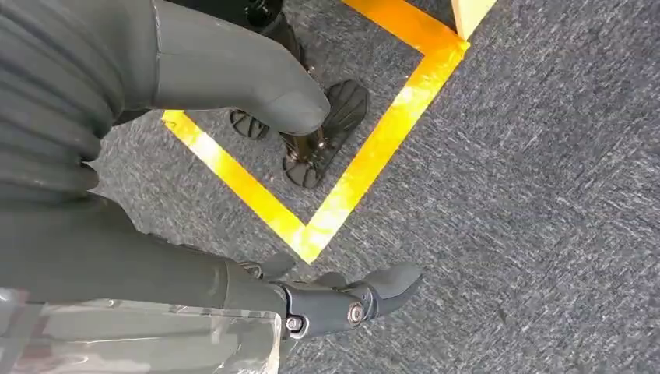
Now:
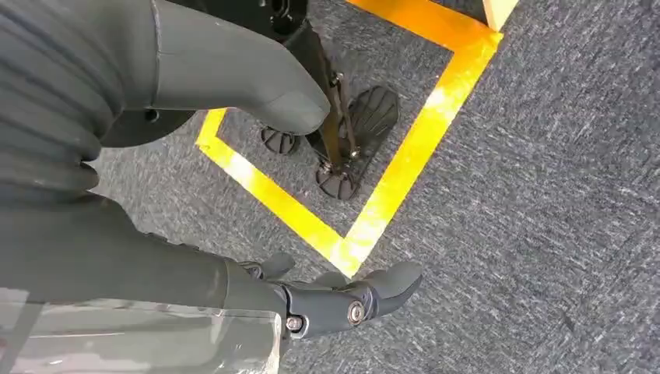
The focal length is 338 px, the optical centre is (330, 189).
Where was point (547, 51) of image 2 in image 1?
[507, 65]
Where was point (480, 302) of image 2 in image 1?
[428, 293]
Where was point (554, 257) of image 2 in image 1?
[495, 255]
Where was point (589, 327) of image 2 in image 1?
[518, 318]
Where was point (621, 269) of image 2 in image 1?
[550, 269]
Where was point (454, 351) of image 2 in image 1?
[400, 336]
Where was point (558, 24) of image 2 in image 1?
[519, 40]
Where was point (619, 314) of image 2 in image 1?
[544, 308]
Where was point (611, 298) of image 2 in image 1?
[539, 293]
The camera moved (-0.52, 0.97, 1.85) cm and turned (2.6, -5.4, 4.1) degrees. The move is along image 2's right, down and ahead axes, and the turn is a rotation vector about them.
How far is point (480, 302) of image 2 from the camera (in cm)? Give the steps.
In image 1: (428, 293)
Lens distortion: small
With the camera's turn undone = (428, 293) rotated by (-2.6, 5.4, -4.1) degrees = (474, 305)
Disparity in x = 474 − 480 = -6 px, too small to triangulate
Depth ≈ 58.3 cm
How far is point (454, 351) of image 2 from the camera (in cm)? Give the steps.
In image 1: (400, 336)
Lens distortion: small
With the camera's turn undone = (400, 336) rotated by (-2.6, 5.4, -4.1) degrees = (447, 352)
Disparity in x = 447 − 454 = -7 px, too small to triangulate
Depth ≈ 60.1 cm
